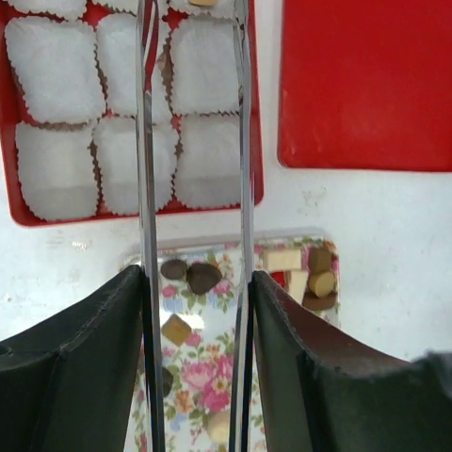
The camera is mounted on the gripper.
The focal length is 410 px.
The horizontal direction the chocolate near <203, 275> must move in the image to reach the red box near <9, 101> is left.
Toward the red box near <9, 101>, the chocolate near <203, 275> must move in the image in this vertical direction: up.
the on-screen vertical direction for getting the red box near <9, 101> to the floral tray near <198, 360> is down
Compared with the floral tray near <198, 360>, the red box near <9, 101> sits to the left in the photo.
